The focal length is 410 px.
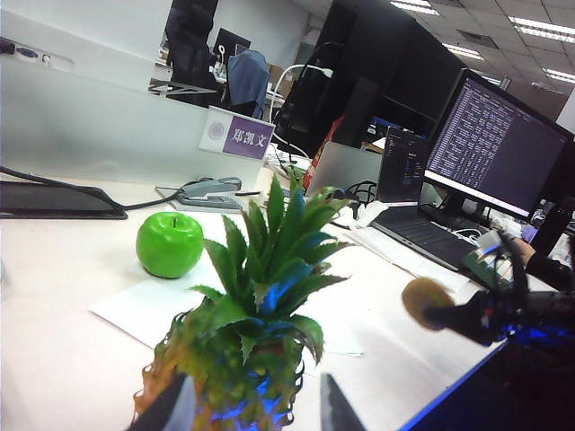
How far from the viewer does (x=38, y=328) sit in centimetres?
35.4

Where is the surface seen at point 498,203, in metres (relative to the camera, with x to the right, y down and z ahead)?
(0.763, -0.050, 1.543)

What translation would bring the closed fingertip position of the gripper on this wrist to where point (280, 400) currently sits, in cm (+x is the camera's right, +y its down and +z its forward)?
(0.0, 7.5, 15.6)

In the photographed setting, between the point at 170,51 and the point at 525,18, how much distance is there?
4684mm

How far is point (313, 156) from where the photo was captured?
1252 millimetres

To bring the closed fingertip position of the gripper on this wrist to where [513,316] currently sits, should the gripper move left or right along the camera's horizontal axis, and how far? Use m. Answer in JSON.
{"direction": "right", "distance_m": 0.245}

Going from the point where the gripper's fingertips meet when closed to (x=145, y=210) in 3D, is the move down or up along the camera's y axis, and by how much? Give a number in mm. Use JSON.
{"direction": "up", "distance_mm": 48}

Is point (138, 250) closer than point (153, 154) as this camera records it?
Yes

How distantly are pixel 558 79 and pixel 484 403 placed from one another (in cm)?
633.3

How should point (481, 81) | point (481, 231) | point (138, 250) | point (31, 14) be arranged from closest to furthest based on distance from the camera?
point (138, 250)
point (31, 14)
point (481, 81)
point (481, 231)

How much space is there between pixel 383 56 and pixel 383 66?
31 millimetres

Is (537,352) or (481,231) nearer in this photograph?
(537,352)

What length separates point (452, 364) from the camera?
562mm

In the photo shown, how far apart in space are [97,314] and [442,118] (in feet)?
3.974

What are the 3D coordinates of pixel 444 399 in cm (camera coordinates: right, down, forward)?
(17.7, 21.7, 48.8)

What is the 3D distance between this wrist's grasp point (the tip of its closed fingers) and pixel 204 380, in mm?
153

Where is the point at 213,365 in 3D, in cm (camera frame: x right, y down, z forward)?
(-4.7, 8.5, 23.3)

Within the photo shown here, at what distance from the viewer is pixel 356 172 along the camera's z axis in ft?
4.065

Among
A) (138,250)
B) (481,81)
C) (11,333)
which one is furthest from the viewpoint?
(481,81)

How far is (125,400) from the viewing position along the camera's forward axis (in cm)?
31.9

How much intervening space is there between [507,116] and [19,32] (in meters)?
1.402

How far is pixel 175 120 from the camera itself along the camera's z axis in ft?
2.458

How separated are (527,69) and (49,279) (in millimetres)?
7119

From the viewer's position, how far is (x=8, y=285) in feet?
1.274

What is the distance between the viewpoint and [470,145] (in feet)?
4.570

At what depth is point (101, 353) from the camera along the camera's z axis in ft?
1.160

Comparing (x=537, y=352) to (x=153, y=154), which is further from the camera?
(x=537, y=352)
